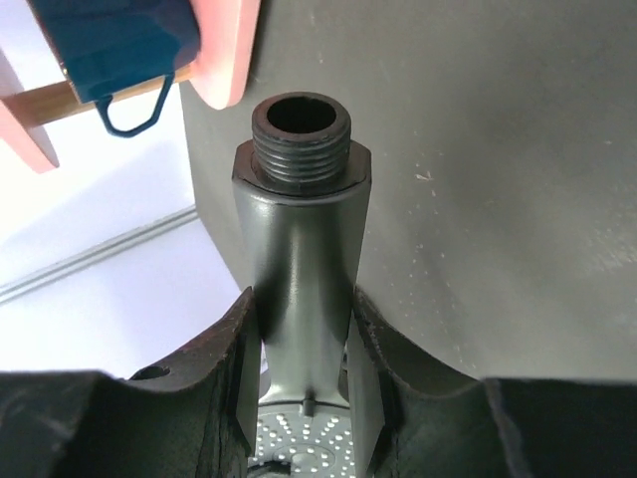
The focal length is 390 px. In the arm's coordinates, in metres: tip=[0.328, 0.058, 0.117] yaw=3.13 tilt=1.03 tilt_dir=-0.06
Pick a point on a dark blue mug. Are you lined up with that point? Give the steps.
Dark blue mug: pixel (113, 45)
Spot straight below the gripper: (492, 204)
Error right in the image ≈ -0.267 m
Error up in the image ≈ 0.005 m
Image right, in the arm's axes = (cos(yaw), sin(yaw)) = (cos(3.13), sin(3.13)) = (-1.000, 0.012)
Image up, in the arm's axes = (-sin(yaw), cos(yaw)) = (-0.012, -1.000)
Move = error right · image right + error up · image up = -0.267 · (-1.000, 0.012) + 0.005 · (-0.012, -1.000) = (0.267, -0.008) m
Target = tip + move = (0.328, 0.058) + (0.267, -0.008) = (0.595, 0.050) m
Length of the move = √(0.267² + (-0.008)²) = 0.267 m
Lined up (within 0.02 m)? 0.267 ≥ 0.02, so no
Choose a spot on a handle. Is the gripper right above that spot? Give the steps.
Handle: pixel (103, 104)
Spot straight below the gripper: (492, 204)
Error right in the image ≈ -0.270 m
Error up in the image ≈ -0.037 m, ignoring height (the point only appears above the landing spot because of the viewpoint)
Image right, in the arm's axes = (cos(yaw), sin(yaw)) = (cos(3.13), sin(3.13)) = (-1.000, 0.012)
Image up, in the arm's axes = (-sin(yaw), cos(yaw)) = (-0.012, -1.000)
Move = error right · image right + error up · image up = -0.270 · (-1.000, 0.012) + (-0.037) · (-0.012, -1.000) = (0.270, 0.034) m
Target = tip + move = (0.328, 0.058) + (0.270, 0.034) = (0.598, 0.092) m
Length of the move = √(0.270² + 0.034²) = 0.272 m
Lined up (within 0.02 m)? 0.272 ≥ 0.02, so no
